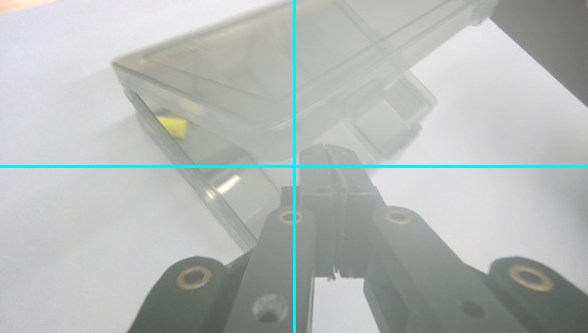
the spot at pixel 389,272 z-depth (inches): 2.5
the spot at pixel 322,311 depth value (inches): 7.6
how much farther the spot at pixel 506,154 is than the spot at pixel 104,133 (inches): 5.1
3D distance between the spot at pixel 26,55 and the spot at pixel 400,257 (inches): 10.0
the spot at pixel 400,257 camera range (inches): 2.4
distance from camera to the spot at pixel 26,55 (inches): 7.7
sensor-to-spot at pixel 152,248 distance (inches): 6.9
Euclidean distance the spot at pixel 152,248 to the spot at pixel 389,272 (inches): 6.1
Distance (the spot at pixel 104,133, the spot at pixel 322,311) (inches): 7.1
